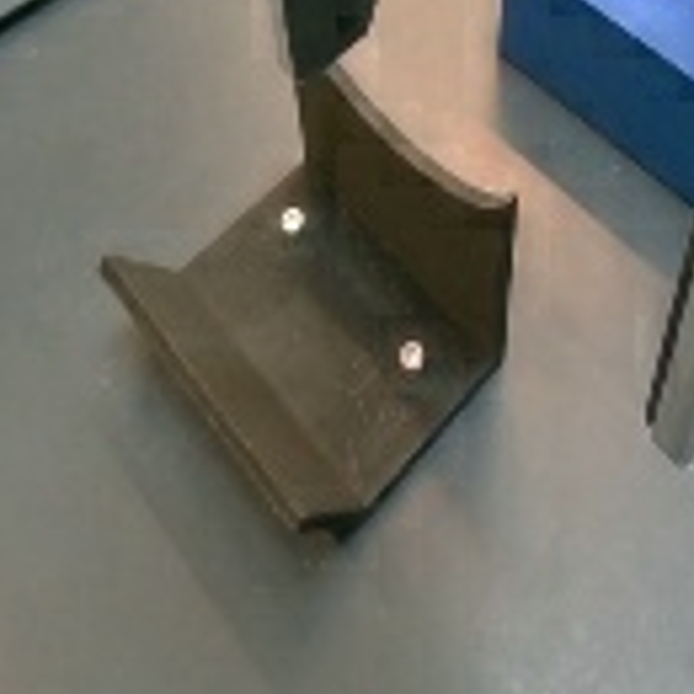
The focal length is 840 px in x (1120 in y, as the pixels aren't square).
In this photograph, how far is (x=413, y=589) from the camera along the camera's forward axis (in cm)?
30.1

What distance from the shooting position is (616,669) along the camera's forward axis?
280 millimetres

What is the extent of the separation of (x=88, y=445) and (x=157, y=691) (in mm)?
84

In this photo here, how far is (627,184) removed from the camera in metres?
0.375

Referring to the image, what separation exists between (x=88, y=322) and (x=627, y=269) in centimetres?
23.2

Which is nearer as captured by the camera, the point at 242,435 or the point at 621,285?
the point at 242,435

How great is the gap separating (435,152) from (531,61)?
6.2cm

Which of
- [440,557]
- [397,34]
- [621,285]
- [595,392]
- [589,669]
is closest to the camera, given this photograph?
[589,669]

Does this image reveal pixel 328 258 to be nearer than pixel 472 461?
No

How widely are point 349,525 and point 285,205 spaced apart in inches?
4.70

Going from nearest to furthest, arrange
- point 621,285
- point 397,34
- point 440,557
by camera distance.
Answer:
point 440,557
point 621,285
point 397,34

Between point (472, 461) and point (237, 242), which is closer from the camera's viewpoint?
point (472, 461)

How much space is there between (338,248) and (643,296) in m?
0.132

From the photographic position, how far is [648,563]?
295 mm

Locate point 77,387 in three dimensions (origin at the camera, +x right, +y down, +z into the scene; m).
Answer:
(-0.109, 0.012, 0.354)

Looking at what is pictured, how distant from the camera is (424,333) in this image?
340 millimetres

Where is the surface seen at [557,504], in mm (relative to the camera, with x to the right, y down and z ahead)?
(80, 45, 310)

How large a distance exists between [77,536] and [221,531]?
0.054m

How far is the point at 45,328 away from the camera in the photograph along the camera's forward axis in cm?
36.8

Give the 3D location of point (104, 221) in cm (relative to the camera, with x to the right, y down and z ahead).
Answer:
(-10.9, -4.3, 39.2)

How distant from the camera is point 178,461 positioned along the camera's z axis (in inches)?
13.13

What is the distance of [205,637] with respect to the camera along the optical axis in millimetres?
301

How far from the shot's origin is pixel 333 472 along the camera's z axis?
0.315 metres
